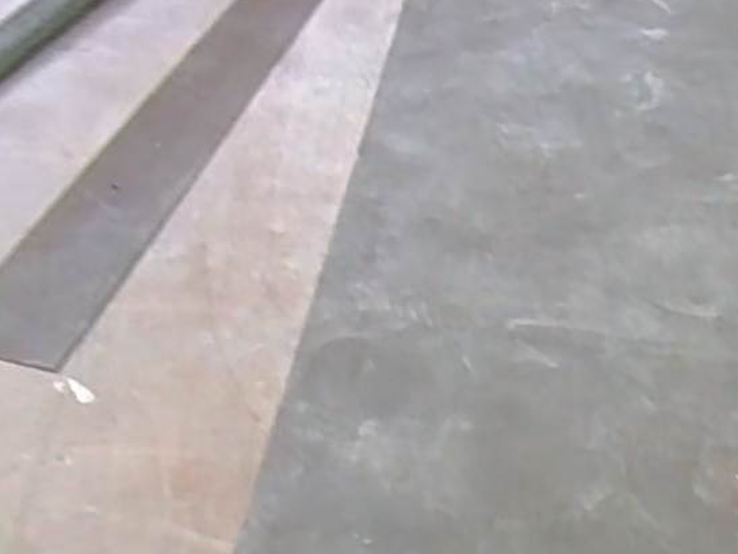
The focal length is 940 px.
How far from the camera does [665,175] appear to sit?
79.6cm

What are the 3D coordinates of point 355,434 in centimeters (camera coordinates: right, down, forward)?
(-0.9, 9.5, 57.2)

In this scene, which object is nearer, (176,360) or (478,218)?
(176,360)

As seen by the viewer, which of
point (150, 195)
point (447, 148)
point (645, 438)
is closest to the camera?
point (645, 438)

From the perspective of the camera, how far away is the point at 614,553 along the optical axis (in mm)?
519

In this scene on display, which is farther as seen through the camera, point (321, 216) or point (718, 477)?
point (321, 216)

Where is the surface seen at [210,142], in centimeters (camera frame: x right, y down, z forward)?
(-13.8, -11.7, 80.8)

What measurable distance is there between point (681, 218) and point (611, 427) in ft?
0.774

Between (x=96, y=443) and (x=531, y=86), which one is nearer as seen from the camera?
(x=96, y=443)

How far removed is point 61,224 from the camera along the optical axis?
70.5 centimetres

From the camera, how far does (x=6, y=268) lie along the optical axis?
663mm

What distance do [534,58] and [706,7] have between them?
237 millimetres

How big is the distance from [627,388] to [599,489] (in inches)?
3.41

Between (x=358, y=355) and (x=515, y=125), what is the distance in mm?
324

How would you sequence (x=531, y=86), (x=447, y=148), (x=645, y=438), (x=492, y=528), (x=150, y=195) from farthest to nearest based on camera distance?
(x=531, y=86), (x=447, y=148), (x=150, y=195), (x=645, y=438), (x=492, y=528)

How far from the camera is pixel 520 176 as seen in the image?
79.7 centimetres

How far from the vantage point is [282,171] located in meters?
0.786

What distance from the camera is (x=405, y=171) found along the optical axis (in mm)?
786

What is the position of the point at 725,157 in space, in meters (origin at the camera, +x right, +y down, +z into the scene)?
(0.302, -0.102, 0.826)

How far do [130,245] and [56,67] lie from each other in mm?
272

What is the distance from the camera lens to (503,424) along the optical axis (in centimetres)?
58.5

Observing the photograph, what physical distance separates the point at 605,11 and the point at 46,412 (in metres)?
0.746

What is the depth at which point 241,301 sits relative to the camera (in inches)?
25.95
